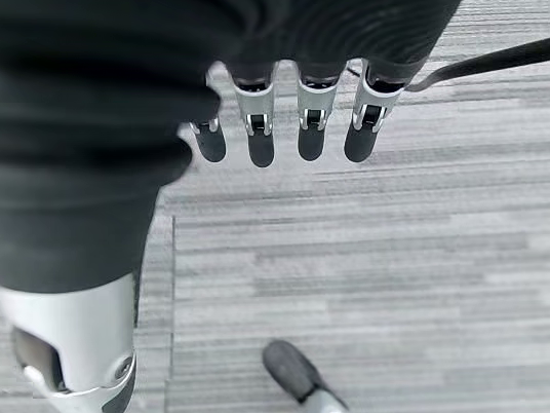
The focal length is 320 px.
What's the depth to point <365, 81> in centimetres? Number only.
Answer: 13.0
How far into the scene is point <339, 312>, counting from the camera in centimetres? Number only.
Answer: 58.3
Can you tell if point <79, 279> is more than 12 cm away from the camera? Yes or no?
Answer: no
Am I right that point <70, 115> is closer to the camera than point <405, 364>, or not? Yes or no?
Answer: yes
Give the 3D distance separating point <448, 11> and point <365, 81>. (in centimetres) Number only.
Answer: 4.9
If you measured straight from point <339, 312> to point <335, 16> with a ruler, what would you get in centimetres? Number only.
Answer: 57.1
